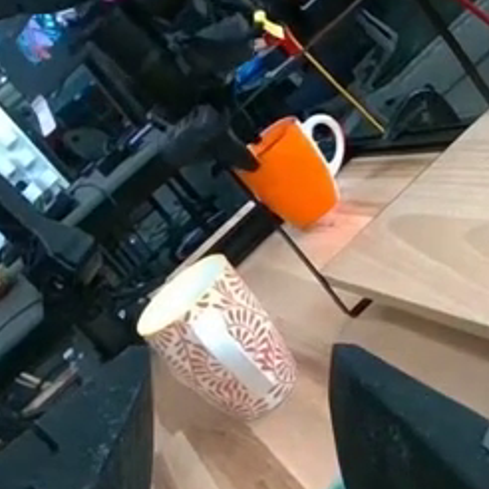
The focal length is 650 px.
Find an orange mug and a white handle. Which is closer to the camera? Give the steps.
Orange mug: at (291, 181), depth ≈ 68.9 cm
White handle: at (207, 326), depth ≈ 44.0 cm
Compare the depths: 44.0 < 68.9
Closer: white handle
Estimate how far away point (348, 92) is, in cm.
332.0
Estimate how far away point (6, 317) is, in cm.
122.8
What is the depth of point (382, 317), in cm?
47.5
